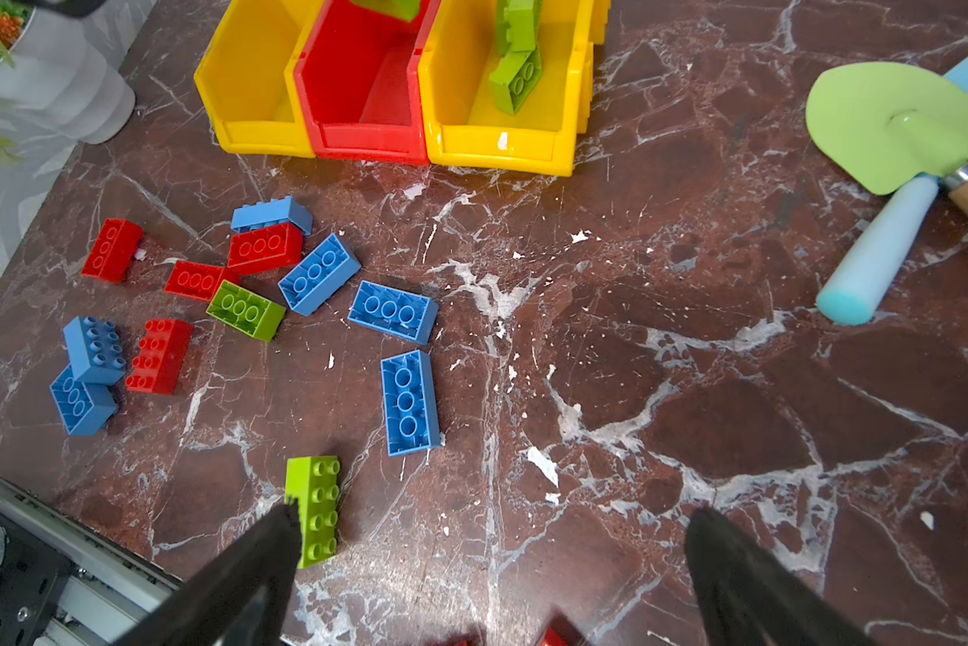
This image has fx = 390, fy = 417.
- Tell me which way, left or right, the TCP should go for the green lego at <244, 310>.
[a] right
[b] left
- b
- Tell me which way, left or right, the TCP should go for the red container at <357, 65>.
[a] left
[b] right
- a
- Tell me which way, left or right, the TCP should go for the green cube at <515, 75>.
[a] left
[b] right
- b
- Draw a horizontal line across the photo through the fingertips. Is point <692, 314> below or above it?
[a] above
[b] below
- a
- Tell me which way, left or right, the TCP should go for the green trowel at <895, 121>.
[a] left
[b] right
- b
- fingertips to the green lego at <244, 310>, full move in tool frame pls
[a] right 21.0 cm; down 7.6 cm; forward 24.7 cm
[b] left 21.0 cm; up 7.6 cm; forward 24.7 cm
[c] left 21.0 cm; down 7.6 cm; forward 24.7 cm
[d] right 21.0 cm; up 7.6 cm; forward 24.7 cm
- c
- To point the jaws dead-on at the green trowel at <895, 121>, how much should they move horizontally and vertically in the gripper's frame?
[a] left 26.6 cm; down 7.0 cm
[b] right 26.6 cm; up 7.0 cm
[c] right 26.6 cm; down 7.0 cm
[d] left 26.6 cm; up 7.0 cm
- b
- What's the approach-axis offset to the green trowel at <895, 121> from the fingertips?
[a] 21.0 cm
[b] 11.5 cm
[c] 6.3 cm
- a
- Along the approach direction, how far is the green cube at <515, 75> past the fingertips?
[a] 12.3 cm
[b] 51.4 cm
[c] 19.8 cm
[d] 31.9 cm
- d
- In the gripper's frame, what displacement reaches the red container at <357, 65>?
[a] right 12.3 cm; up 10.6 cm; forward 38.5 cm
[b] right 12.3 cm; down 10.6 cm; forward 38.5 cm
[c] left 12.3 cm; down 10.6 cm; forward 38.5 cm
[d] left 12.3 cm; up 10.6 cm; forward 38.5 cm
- d
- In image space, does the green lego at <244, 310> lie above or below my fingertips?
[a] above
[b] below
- a
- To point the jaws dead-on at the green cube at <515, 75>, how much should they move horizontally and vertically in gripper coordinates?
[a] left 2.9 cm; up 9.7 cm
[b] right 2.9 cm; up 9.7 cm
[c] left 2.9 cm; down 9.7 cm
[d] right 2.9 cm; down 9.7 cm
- b
